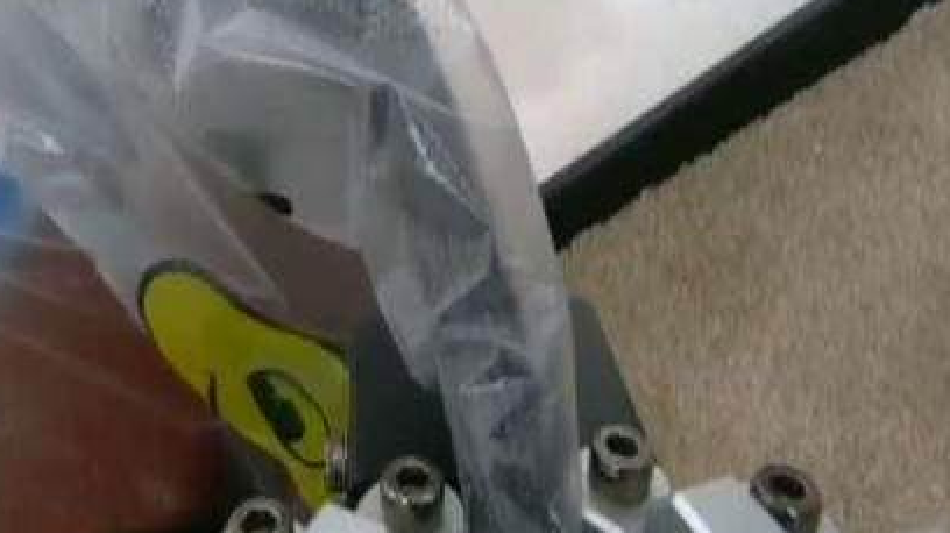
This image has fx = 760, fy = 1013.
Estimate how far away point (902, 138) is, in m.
0.498
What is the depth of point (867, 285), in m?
0.460
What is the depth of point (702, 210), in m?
0.538
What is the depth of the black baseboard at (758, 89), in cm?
53.8
